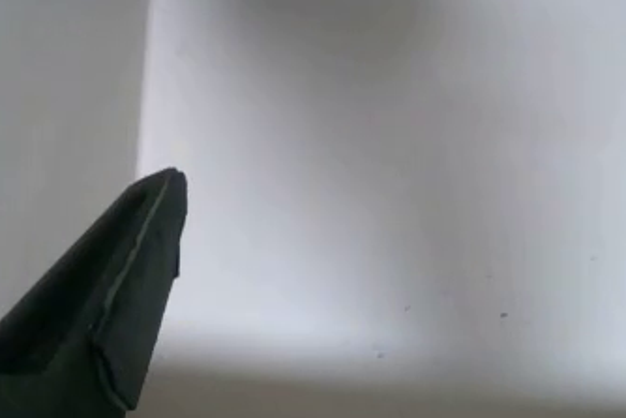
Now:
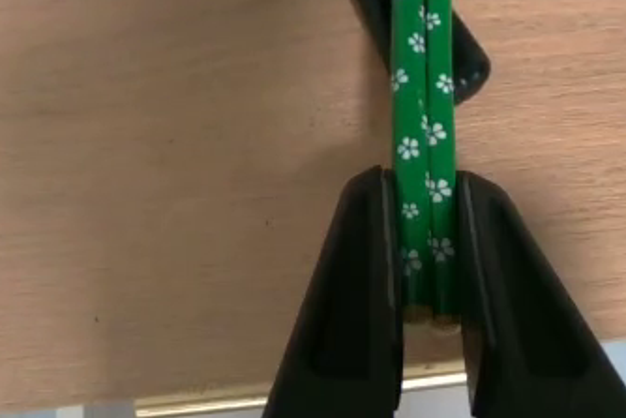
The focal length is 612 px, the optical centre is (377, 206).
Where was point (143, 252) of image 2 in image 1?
out of view
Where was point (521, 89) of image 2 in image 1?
out of view
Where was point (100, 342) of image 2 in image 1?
out of view
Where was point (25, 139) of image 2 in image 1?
out of view
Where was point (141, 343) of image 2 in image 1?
out of view
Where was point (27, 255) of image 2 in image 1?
out of view
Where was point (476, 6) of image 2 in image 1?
out of view
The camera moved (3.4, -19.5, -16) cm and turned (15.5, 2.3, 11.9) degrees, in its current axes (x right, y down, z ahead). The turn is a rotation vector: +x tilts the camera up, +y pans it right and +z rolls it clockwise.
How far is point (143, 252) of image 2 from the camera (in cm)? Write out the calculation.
In image 1: out of view, so can't triangulate
Depth ≈ 14.9 cm
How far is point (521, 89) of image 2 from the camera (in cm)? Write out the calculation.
In image 1: out of view, so can't triangulate
Depth ≈ 15.8 cm
